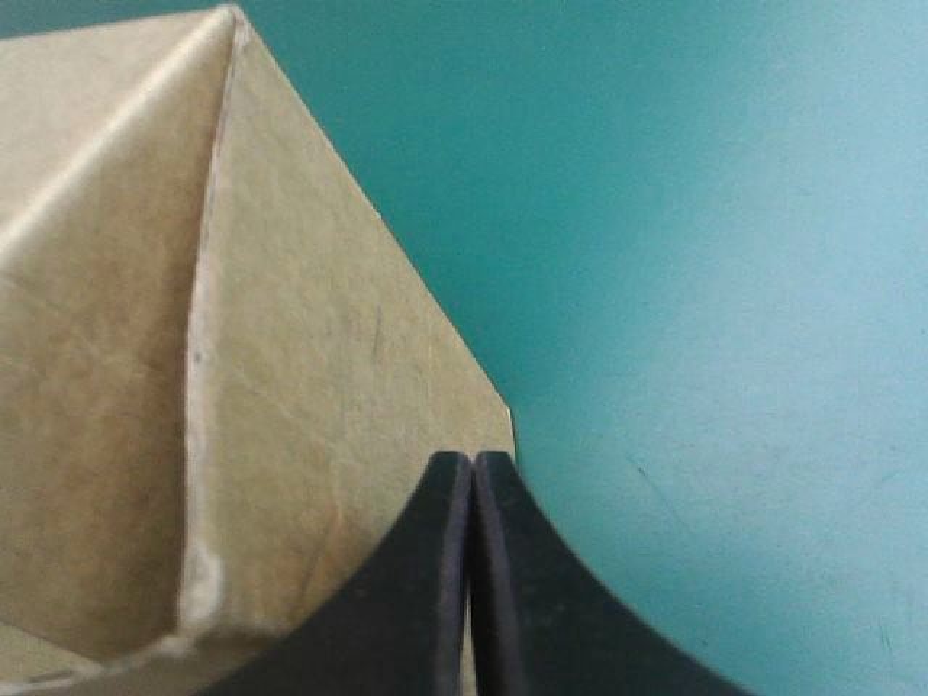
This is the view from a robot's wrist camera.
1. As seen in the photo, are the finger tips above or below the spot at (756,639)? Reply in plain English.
The finger tips appear above the spot at (756,639) in the photo.
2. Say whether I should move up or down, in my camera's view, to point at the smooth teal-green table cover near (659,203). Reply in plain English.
Nudge it up.
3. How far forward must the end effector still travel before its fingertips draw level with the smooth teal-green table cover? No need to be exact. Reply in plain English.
Roughly 18 centimeters.
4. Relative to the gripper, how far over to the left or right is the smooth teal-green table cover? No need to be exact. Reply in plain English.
8 centimeters right, more or less.
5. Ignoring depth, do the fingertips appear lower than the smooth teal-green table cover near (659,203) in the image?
Yes.
